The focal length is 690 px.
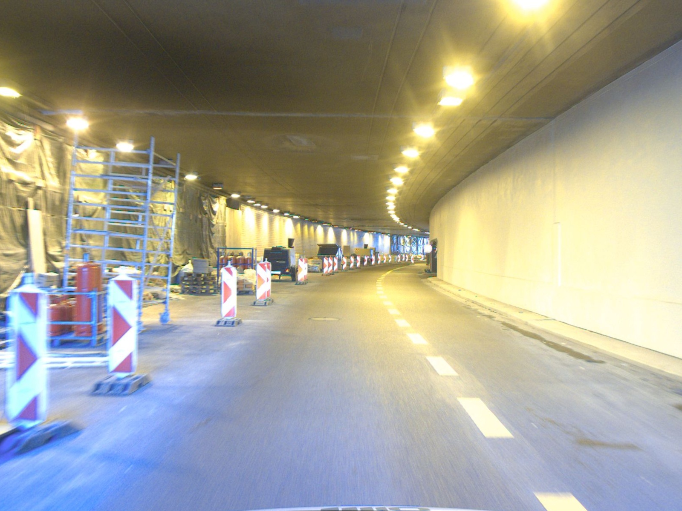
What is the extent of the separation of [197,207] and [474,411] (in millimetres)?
25814

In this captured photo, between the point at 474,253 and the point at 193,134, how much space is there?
12.1m

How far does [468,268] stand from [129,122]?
50.3 feet

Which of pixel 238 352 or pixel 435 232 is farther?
pixel 435 232

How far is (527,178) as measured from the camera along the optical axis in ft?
59.2

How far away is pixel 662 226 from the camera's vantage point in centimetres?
1043

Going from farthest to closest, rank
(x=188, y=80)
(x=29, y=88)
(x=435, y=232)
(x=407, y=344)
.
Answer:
(x=435, y=232)
(x=29, y=88)
(x=188, y=80)
(x=407, y=344)

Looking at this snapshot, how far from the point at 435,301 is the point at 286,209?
2964 cm

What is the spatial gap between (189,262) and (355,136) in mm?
13376

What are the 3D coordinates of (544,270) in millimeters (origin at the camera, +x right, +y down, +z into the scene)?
(4871, 331, 16436)

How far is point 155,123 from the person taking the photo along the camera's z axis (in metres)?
16.8

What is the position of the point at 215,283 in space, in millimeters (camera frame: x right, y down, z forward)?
(-4679, 1002, 25562)

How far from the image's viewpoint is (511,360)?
9967mm

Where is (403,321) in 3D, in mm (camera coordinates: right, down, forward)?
(1419, 1424, 15639)

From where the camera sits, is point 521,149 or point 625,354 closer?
point 625,354

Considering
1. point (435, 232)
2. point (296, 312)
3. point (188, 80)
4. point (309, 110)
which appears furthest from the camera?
point (435, 232)

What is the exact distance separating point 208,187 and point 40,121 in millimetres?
17415

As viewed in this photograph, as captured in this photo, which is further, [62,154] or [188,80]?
[62,154]

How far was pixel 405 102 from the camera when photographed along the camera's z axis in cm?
1400

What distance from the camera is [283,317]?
16.2 meters

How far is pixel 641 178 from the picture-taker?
11152 millimetres

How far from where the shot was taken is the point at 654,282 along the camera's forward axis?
35.3ft

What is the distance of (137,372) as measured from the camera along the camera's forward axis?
766 centimetres
